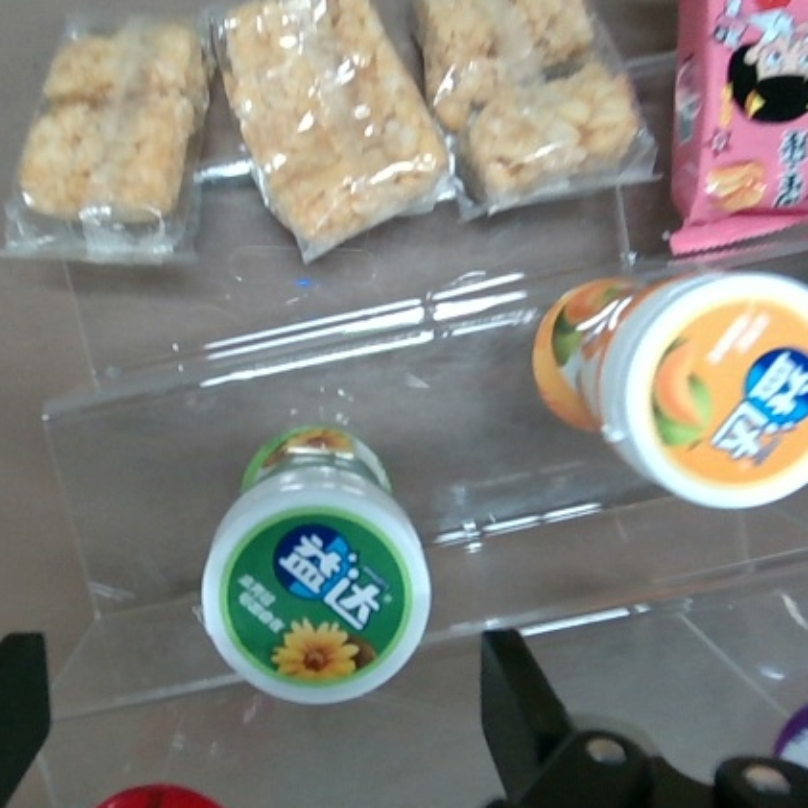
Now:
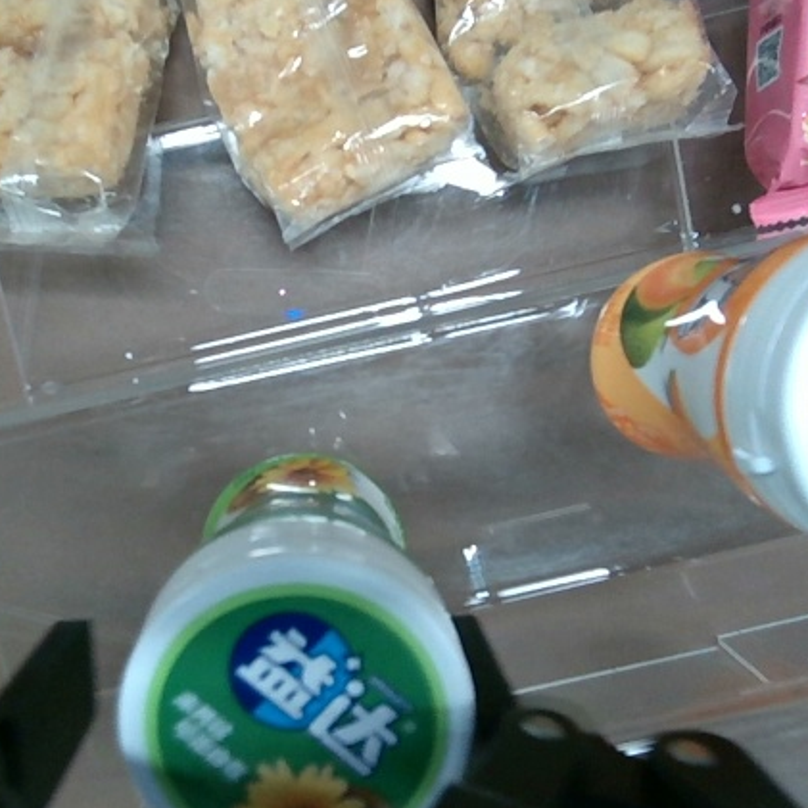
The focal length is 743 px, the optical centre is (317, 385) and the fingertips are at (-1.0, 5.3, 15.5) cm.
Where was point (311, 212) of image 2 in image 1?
[325, 238]
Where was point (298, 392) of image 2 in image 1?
[313, 380]
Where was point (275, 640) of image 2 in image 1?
[303, 542]
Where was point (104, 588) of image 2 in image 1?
[165, 526]
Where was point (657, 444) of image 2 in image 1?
[575, 421]
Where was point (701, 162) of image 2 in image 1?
[639, 196]
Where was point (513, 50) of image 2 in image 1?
[485, 111]
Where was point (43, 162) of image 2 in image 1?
[115, 198]
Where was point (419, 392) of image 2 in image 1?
[404, 381]
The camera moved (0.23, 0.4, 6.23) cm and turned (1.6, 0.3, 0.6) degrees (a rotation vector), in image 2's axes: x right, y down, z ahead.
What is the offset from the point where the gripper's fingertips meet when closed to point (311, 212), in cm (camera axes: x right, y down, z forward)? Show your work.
Match in image 1: (325, 238)
Lens distortion: small
Corrected for the turn = (325, 238) rotated by (-1.6, -0.3, -0.6) degrees = (320, 259)
Disparity in y = 259 − 212 = 47 px
Pixels from centre = 259 − 385 = -126 px
Depth = (focal length × move down − pixels from centre × move ahead) ÷ disparity = (743 × 0.4 − (-126) × 6.23) ÷ 47 = (297.2 − (-784.98)) ÷ 47 = 1082.18 ÷ 47 = 23.0 cm
Right of the camera = (x − centre x) × depth ÷ focal length = (311 − 317) × 23.0 ÷ 743 = -0.2 cm
Down from the camera = (y − centre y) × depth ÷ focal length = (212 − 385) × 23.0 ÷ 743 = -5.4 cm
From the fingertips = (right, down, depth) − fingertips = (-0.2, -5.4, 23.0) − (-1.0, 5.3, 15.5) = (0.8, -10.7, 7.5) cm
Between the fingers? no
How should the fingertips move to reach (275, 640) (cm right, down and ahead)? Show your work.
Match in image 1: (303, 542)
Lens distortion: small
Corrected for the turn = (303, 542) rotated by (-1.6, -0.3, -0.6) degrees = (301, 564)
Disparity in y = 564 − 640 = -76 px
Pixels from centre = 564 − 385 = 179 px
Depth = (focal length × move down − pixels from centre × move ahead) ÷ disparity = (743 × 0.4 − 179 × 6.23) ÷ (-76) = (297.2 − 1115.17) ÷ (-76) = -817.97 ÷ (-76) = 10.8 cm
Right of the camera = (x − centre x) × depth ÷ focal length = (275 − 317) × 10.8 ÷ 743 = -0.6 cm
Down from the camera = (y − centre y) × depth ÷ focal length = (640 − 385) × 10.8 ÷ 743 = 3.7 cm
From the fingertips = (right, down, depth) − fingertips = (-0.6, 3.7, 10.8) − (-1.0, 5.3, 15.5) = (0.4, -1.6, -4.7) cm
Between the fingers? no
